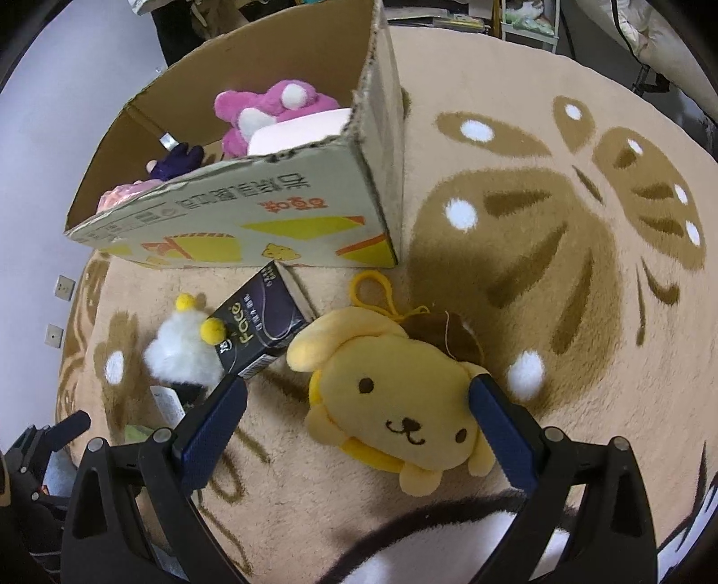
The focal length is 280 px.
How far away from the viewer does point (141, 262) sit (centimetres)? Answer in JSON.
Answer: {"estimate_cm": 19.2}
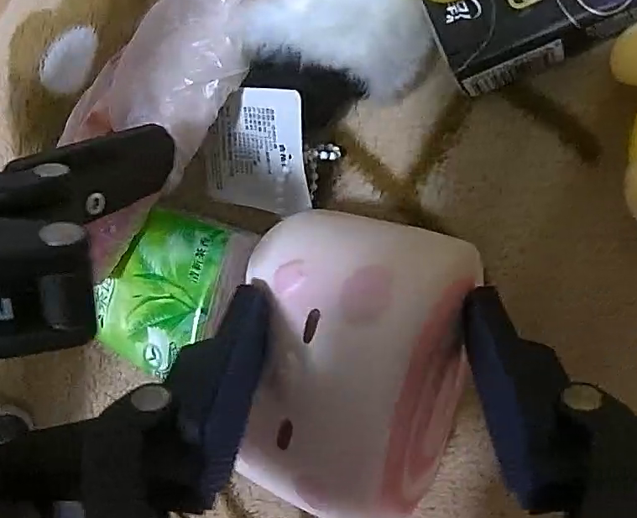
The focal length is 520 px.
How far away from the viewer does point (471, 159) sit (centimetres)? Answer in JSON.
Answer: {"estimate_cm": 14.3}
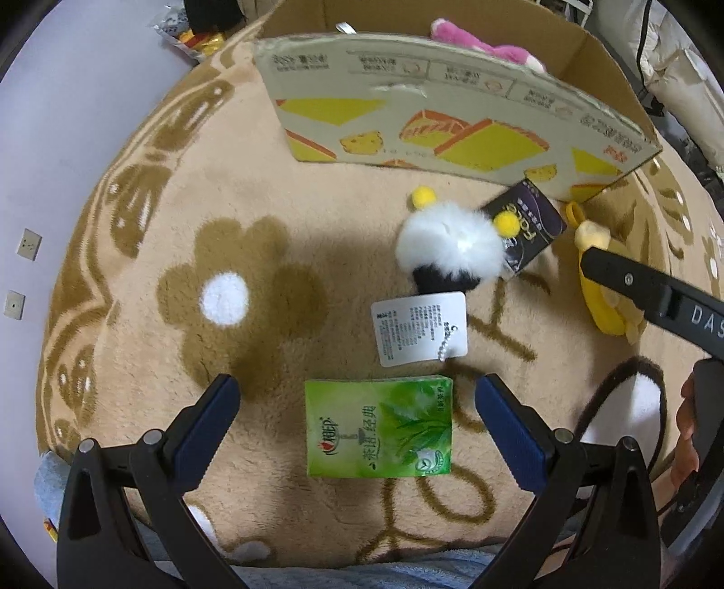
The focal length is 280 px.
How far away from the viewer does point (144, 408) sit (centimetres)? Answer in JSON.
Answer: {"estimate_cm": 14.7}
